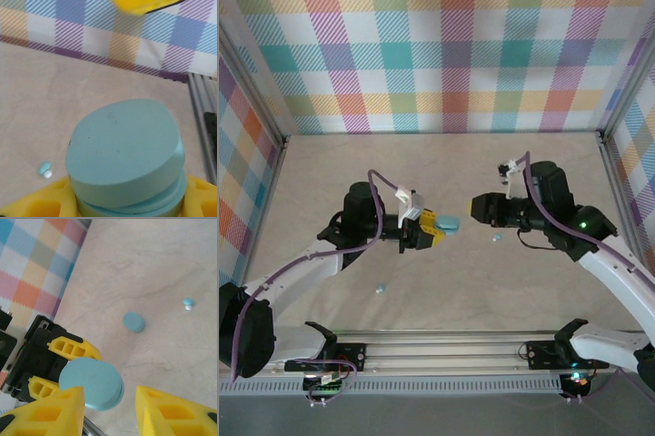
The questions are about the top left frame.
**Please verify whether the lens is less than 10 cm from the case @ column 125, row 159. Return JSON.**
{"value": true}

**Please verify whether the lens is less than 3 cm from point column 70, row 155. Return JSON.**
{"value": false}

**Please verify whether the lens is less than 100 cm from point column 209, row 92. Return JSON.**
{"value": true}

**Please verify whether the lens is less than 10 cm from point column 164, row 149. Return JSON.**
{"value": true}

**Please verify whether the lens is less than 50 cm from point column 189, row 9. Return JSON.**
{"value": false}

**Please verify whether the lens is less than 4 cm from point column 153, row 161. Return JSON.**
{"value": false}

